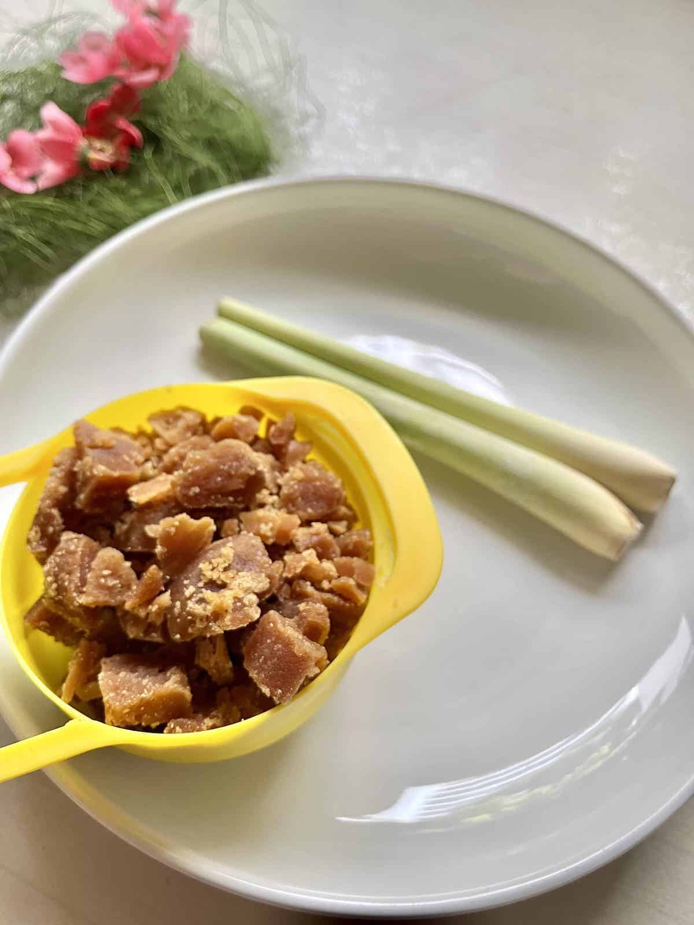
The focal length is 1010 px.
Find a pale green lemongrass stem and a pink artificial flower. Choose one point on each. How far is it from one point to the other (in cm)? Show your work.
Pale green lemongrass stem: at (484, 414), depth ≈ 26.8 cm
Pink artificial flower: at (112, 129), depth ≈ 30.6 cm
Difference across the image ≈ 13.9 cm
Depth difference = 30.6 - 26.8 = 3.8 cm
Distance = sqrt(difference across the image^2 + depth difference^2) = sqrt(13.9^2 + 3.8^2) = 14.4 cm
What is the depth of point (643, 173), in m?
0.32
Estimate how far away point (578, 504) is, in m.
0.25
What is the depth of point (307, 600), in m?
0.22
